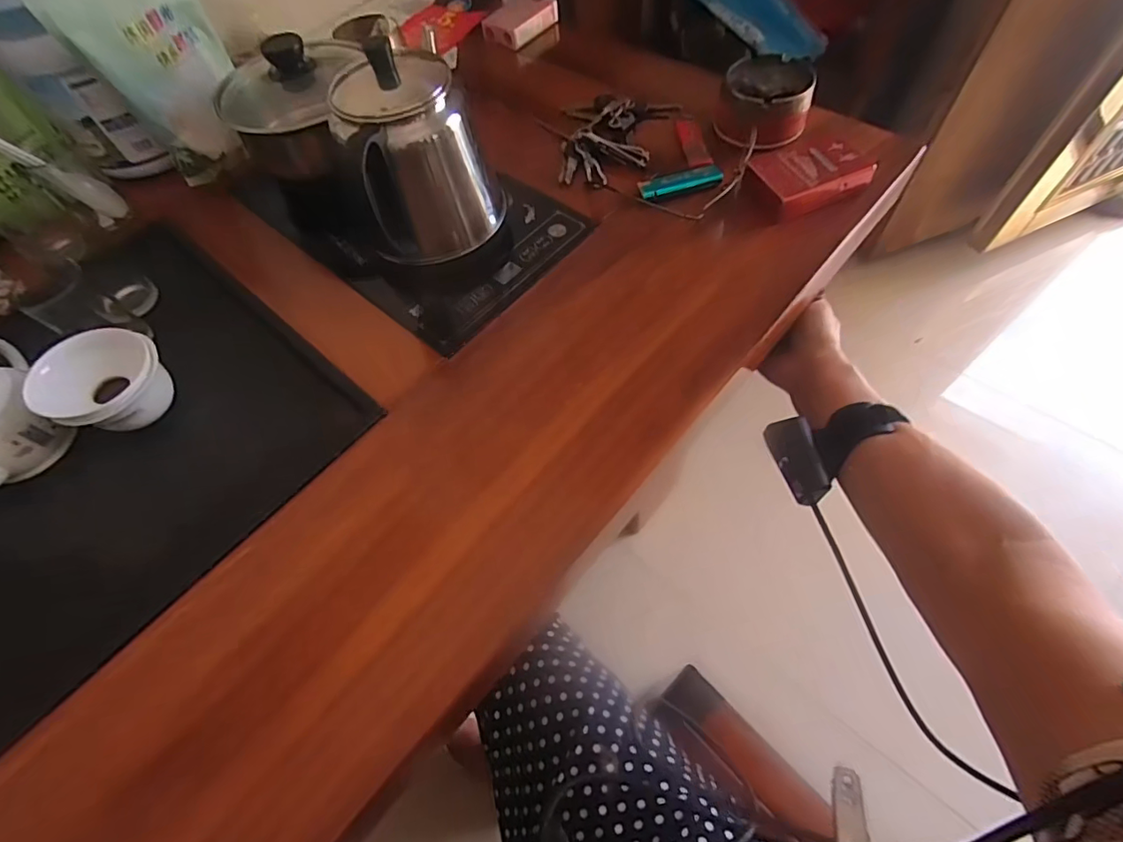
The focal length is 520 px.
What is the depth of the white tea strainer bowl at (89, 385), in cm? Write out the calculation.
Edge pixels: (22, 390), (175, 390)
True size: about 12.0 cm
Apparent size = 175 - 22 = 153 px
Distance from the camera = focal length * true size / apparent size = 520 * 12.0 / 153 = 40.8 cm
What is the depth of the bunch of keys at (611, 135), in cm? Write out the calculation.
Edge pixels: (562, 112), (680, 112)
True size: about 11.8 cm
Apparent size = 680 - 562 = 118 px
Distance from the camera = focal length * true size / apparent size = 520 * 11.8 / 118 = 52.0 cm
